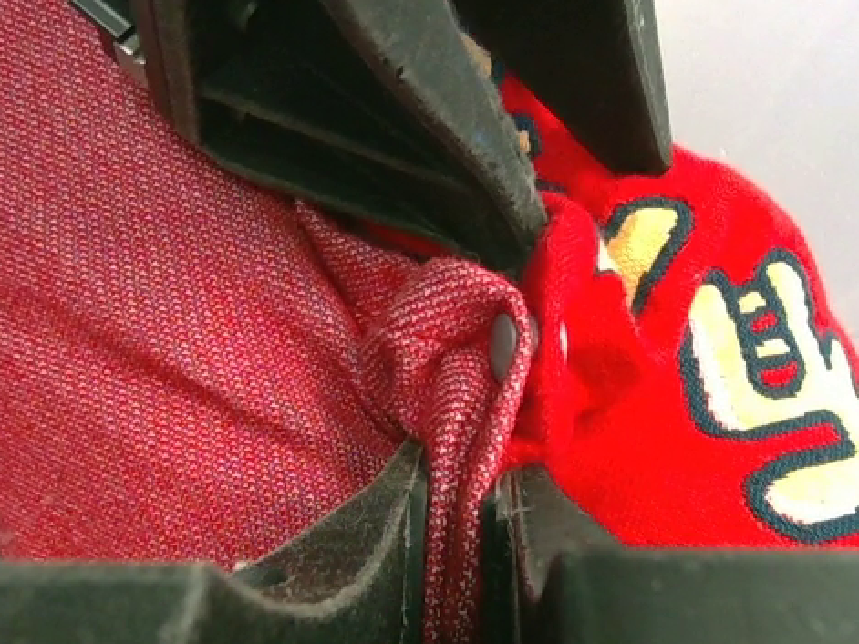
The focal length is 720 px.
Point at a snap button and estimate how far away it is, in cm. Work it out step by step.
Location: (504, 347)
Edges: (504, 314), (504, 378)
Span in the image = 378 - 314 = 64 px
True span ~ 1.1 cm
Depth = focal length * true span / span in the image = 720 * 1.1 / 64 = 12.4 cm
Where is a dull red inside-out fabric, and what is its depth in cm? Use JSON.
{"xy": [197, 318], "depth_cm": 13.8}
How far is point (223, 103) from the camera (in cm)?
12.5
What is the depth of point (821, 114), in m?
0.64
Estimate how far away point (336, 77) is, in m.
0.12
